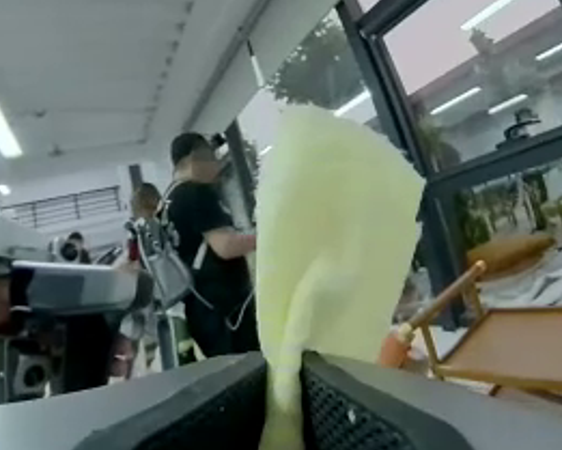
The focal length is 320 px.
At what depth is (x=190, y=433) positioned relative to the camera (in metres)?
0.070

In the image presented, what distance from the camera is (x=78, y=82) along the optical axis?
249.6cm

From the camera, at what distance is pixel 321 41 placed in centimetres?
166.9

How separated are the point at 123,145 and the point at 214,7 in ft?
7.906

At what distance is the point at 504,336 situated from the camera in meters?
0.672

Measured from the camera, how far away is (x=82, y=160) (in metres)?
3.496

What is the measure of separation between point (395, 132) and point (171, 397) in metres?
1.494

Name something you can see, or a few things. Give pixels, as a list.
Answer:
- pale yellow cloth (328,229)

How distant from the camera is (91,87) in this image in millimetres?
2625

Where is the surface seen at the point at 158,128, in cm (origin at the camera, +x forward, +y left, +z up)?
(366.2, 148.1, 115.5)

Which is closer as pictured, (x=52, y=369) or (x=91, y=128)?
(x=52, y=369)

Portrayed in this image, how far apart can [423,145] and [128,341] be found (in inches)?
56.80

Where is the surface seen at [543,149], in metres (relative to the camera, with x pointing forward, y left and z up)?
(0.930, -0.908, 0.244)

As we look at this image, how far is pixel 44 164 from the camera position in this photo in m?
3.282

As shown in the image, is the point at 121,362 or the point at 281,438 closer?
the point at 281,438

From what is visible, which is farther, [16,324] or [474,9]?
[474,9]

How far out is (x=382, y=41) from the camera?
1376mm

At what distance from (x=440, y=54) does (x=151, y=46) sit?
231.6 cm
